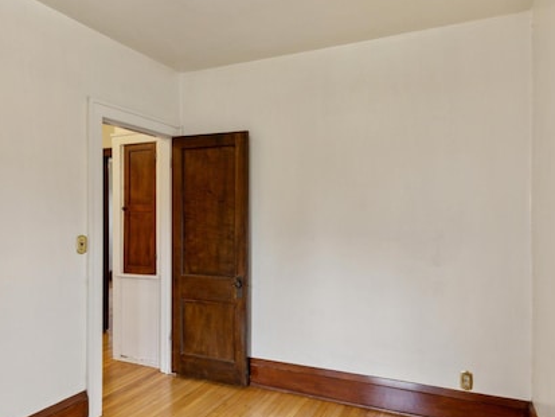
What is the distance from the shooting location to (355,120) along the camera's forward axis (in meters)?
3.07

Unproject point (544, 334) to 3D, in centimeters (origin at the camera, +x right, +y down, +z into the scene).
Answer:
(148, 70, 211)

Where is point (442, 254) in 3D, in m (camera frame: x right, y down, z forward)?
(1.17, 0.33, 2.75)

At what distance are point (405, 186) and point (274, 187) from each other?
108 cm

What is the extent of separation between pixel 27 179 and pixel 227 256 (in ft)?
5.08

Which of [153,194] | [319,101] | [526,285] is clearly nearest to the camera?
[526,285]

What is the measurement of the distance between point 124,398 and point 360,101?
297cm

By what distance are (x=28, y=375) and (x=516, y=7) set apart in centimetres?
381

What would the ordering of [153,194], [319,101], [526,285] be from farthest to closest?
[153,194]
[319,101]
[526,285]

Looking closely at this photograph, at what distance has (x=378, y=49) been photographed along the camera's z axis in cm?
300

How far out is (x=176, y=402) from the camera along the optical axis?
3.06 meters

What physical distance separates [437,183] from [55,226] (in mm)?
2604

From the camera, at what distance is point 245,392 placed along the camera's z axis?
324cm

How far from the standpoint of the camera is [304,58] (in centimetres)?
327

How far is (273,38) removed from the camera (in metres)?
3.02

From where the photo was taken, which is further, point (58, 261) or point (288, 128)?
point (288, 128)

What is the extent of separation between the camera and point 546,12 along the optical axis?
209cm

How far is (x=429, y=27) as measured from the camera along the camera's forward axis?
2.81 metres

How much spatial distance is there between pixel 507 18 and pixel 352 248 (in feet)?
6.17

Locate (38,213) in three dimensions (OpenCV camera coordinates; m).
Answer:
(-1.49, 0.03, 2.54)

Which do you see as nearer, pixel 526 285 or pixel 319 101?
pixel 526 285

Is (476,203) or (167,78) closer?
(476,203)

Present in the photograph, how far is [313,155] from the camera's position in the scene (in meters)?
3.22
